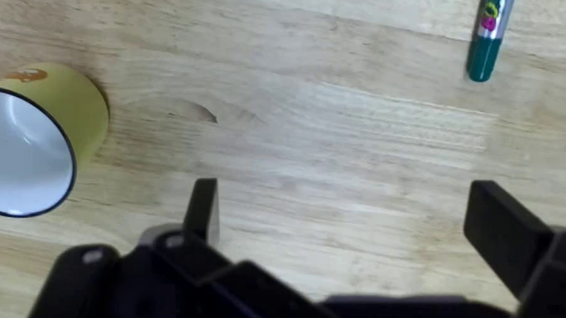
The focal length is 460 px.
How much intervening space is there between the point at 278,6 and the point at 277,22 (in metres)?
0.011

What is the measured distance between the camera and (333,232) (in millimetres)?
427

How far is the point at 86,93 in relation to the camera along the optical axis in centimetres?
33.7

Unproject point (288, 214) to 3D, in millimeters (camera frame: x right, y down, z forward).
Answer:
(4, 49, 418)

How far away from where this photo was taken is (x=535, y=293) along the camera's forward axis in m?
0.093

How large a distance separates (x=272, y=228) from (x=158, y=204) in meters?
0.106

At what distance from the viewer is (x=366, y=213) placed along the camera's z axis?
0.418m

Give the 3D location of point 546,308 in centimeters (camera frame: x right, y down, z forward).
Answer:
(4.8, 2.7, 8.8)

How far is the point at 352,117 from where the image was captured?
0.376 m

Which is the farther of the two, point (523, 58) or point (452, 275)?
point (452, 275)

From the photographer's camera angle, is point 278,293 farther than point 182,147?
No

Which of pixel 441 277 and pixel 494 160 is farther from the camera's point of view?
pixel 441 277

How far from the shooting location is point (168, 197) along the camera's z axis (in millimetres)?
411

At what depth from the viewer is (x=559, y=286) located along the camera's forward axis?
95mm

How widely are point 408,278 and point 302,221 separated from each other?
11.9 cm

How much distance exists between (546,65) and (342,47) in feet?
0.504

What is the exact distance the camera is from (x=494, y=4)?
322 mm

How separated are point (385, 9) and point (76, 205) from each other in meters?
0.313

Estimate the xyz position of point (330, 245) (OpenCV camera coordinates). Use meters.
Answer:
(0.043, 0.079, 0.434)

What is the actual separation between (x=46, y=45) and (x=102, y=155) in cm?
10.0

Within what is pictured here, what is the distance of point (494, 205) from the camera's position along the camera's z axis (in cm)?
14.6

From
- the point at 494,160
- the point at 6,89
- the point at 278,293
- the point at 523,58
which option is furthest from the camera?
the point at 494,160

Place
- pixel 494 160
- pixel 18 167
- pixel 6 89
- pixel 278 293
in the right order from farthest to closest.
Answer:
pixel 494 160 → pixel 18 167 → pixel 6 89 → pixel 278 293
